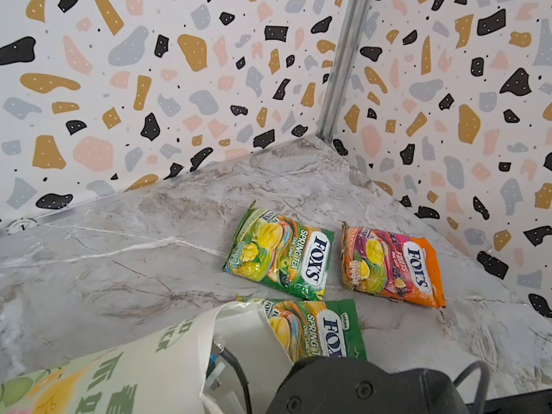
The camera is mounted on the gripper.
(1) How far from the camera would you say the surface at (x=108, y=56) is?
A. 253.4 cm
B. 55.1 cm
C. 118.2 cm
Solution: B
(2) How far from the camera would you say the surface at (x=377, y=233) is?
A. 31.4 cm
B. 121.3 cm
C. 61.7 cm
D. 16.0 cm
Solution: C
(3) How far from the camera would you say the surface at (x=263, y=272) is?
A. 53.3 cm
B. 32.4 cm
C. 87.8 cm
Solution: A
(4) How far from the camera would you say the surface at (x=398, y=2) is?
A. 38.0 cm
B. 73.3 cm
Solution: B
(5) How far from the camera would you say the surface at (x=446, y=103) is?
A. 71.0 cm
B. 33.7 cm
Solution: A
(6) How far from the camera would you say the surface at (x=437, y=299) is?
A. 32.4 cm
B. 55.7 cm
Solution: B
